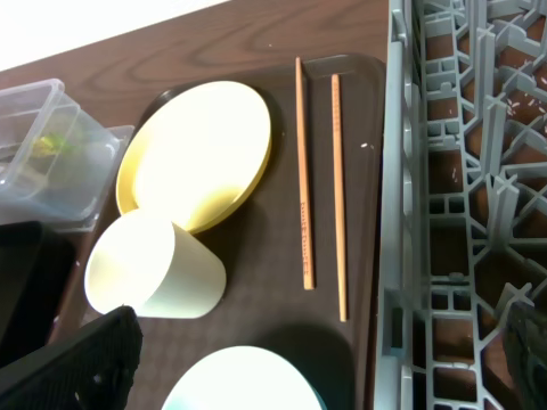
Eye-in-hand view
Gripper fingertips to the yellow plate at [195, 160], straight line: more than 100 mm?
yes
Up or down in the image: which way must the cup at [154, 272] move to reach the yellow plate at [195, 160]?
up
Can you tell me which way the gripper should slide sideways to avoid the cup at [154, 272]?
right
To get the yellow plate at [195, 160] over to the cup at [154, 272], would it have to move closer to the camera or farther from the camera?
closer
